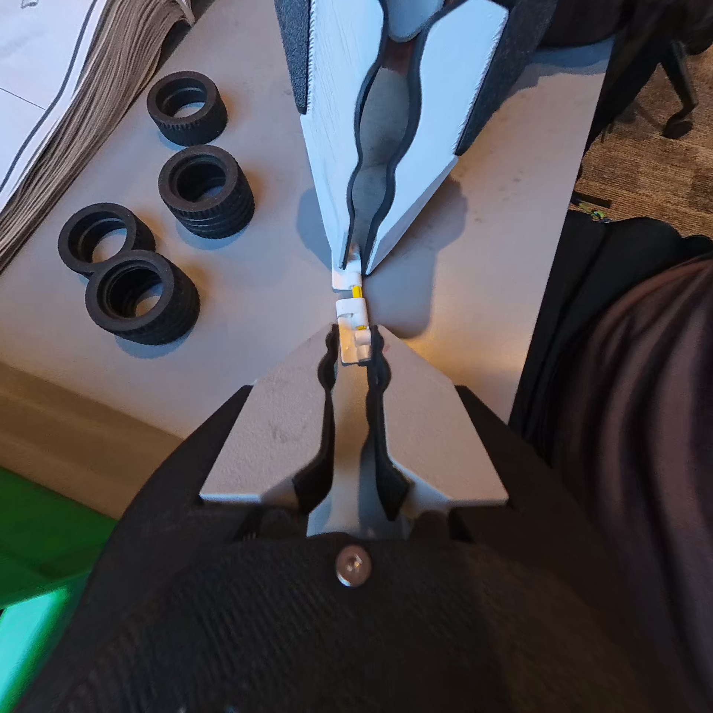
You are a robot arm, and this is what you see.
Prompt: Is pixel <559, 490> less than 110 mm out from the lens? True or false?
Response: true

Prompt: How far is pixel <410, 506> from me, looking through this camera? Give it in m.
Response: roughly 0.070 m

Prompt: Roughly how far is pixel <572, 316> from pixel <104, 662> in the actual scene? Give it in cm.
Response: roughly 31.4 cm

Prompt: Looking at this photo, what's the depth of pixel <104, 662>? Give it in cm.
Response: roughly 4.0 cm

